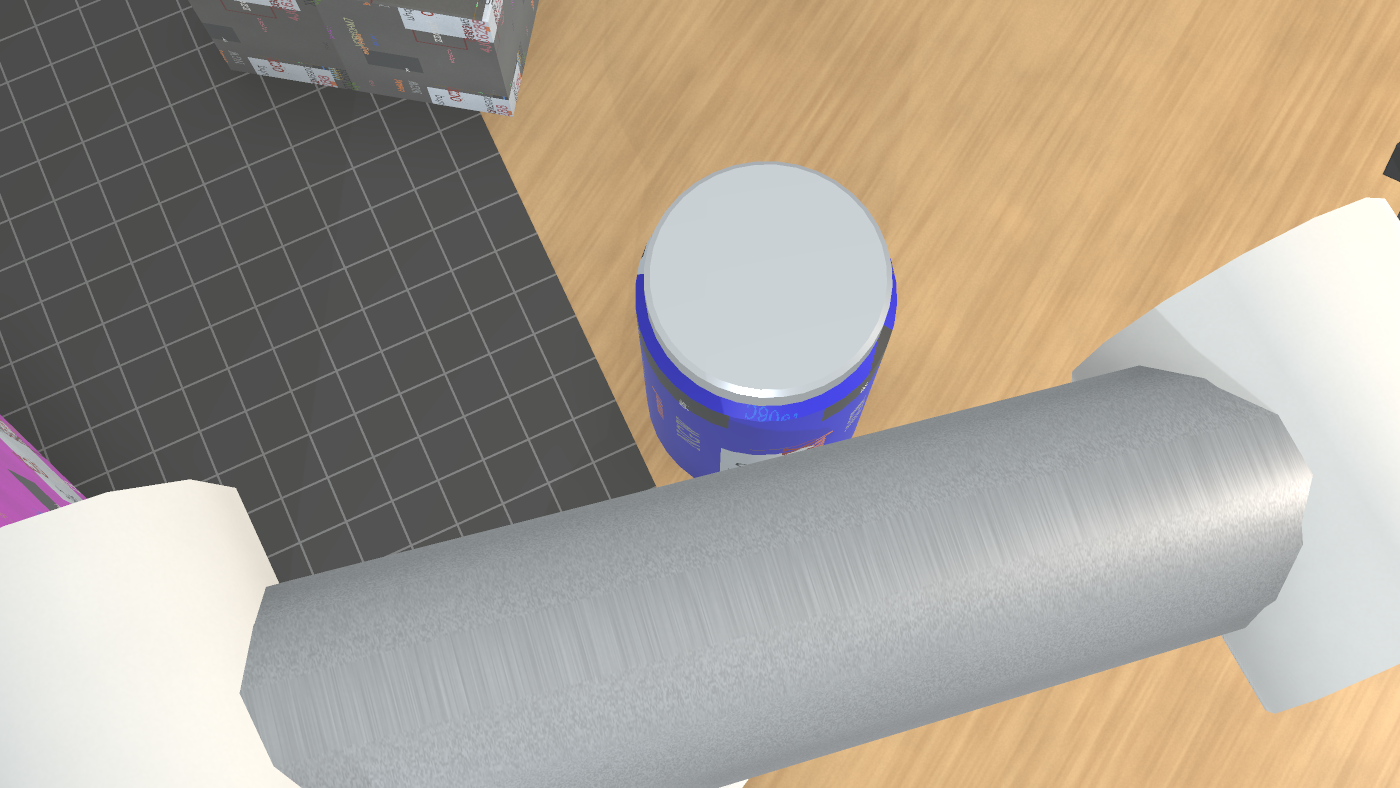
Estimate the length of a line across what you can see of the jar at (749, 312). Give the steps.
Actual size: about 8.7 cm
Endpoints: (640, 340), (894, 276)
Size in the image = sqrt((894 - 640)^2 + (340 - 276)^2) = 262 px
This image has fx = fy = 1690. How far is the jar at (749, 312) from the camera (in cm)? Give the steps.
Depth = focal length * actual size / size in the image = 1690 * 8.7 / 262 = 56.1 cm
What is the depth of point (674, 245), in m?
0.551
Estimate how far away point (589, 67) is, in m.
0.734
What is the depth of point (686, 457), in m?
0.656
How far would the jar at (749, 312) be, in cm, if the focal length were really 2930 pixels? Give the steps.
Depth = focal length * actual size / size in the image = 2930 * 8.7 / 262 = 97.3 cm
